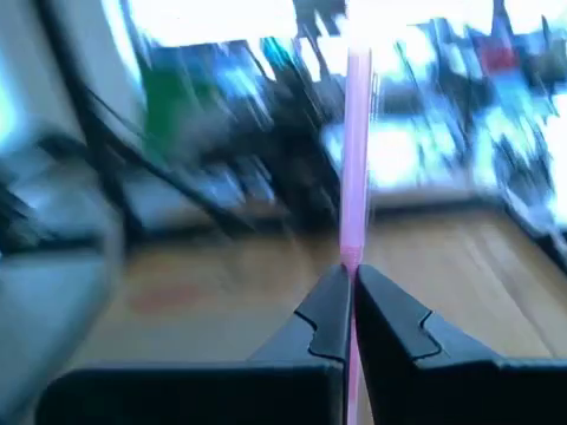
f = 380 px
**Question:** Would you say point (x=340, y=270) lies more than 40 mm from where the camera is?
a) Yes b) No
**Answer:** a

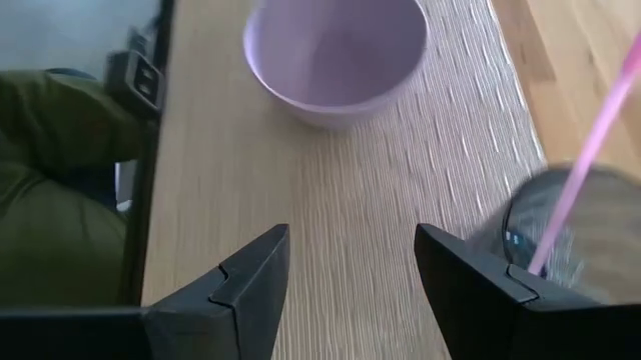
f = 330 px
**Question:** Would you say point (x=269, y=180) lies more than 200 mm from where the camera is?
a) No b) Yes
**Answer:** b

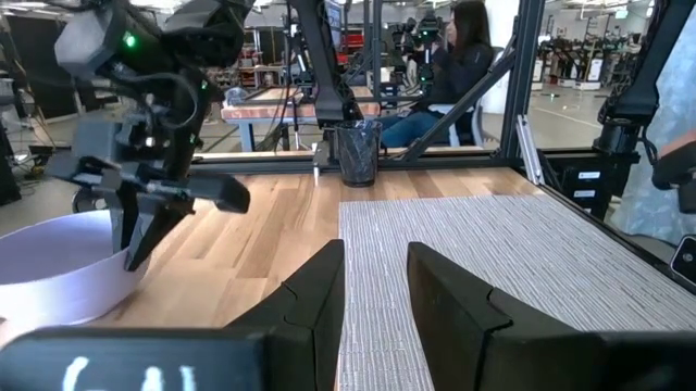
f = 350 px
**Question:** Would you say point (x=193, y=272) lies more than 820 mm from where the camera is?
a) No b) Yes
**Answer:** a

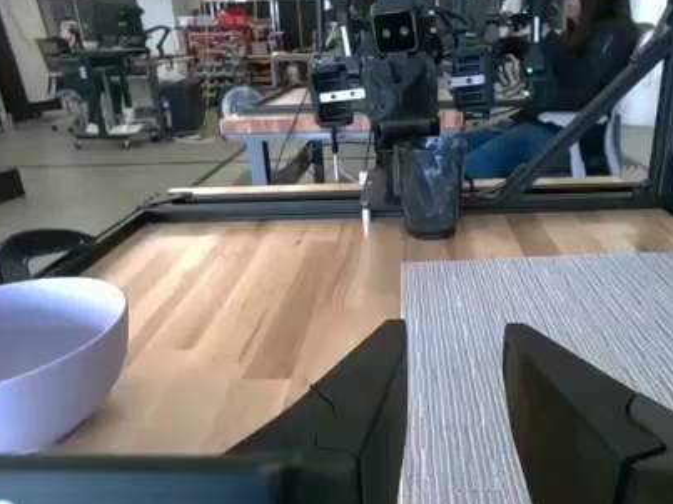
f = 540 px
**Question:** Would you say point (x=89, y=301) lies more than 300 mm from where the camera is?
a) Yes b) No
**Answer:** a

